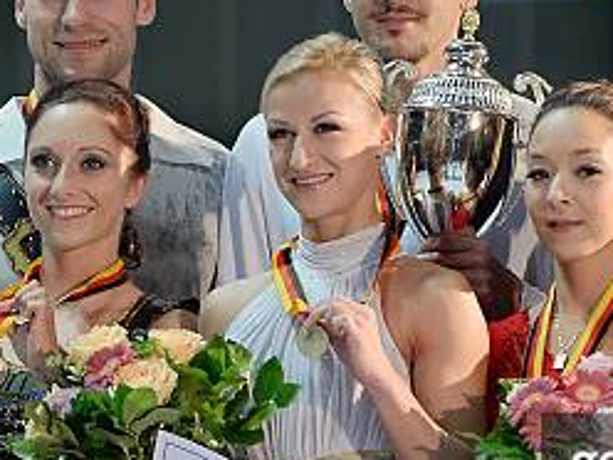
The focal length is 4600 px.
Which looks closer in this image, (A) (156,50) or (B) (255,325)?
(B) (255,325)

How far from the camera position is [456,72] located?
693 centimetres

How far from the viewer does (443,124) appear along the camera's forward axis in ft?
22.2

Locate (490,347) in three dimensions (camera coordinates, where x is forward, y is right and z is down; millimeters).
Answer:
(6549, 262, 167)

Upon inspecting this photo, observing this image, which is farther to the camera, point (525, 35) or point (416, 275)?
point (525, 35)

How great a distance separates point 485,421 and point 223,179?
1480mm

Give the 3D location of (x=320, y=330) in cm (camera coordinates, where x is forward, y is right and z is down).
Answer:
(634, 2, 14)

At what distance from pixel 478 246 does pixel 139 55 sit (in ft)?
36.6

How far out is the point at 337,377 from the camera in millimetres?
6392

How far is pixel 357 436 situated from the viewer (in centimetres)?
637

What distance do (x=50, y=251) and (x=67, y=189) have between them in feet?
0.56

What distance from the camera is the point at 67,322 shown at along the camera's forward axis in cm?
689

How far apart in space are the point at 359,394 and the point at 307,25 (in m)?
11.5

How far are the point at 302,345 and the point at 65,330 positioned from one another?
65 cm

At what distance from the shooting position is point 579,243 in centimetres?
641

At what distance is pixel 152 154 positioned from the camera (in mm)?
7894

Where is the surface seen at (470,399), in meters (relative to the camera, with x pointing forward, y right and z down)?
(6.37, 0.23, 0.23)

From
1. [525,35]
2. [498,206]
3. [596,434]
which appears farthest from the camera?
[525,35]

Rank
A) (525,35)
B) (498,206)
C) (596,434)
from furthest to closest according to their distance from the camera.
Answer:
(525,35)
(498,206)
(596,434)

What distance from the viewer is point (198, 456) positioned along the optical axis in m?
6.26

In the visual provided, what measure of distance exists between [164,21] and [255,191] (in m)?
10.4

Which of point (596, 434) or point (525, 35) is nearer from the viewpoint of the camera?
point (596, 434)

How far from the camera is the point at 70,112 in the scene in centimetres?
699
